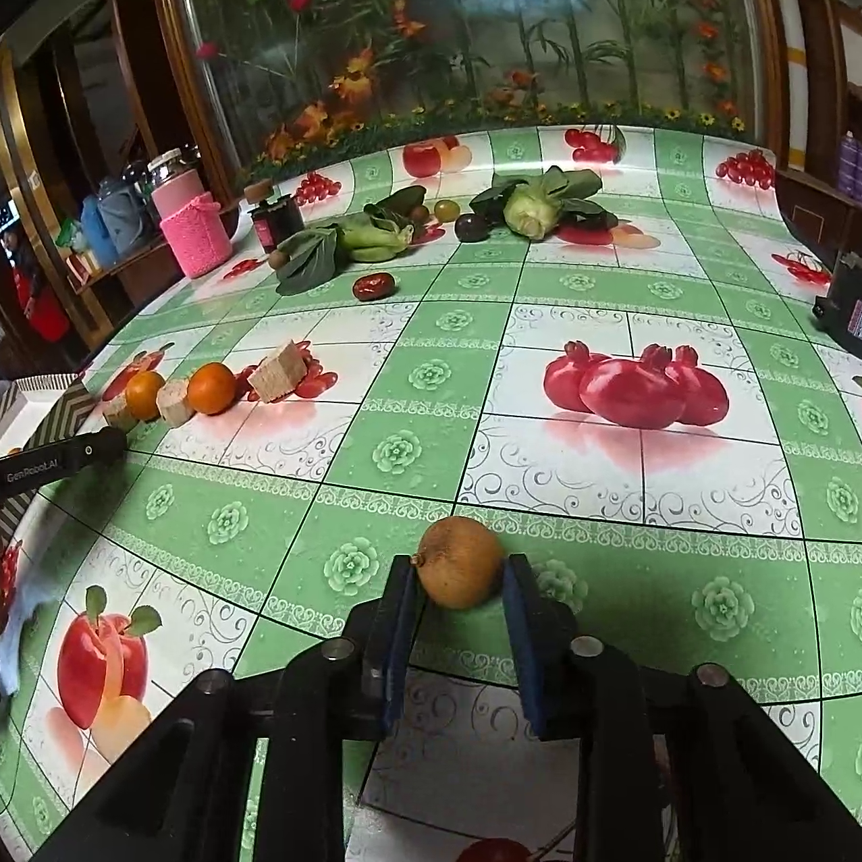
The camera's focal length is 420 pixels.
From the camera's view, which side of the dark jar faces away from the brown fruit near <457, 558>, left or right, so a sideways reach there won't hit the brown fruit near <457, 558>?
left
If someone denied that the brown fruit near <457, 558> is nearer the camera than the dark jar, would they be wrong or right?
wrong
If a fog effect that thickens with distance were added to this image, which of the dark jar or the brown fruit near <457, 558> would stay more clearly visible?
the brown fruit
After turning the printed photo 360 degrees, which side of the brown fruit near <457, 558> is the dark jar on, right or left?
left
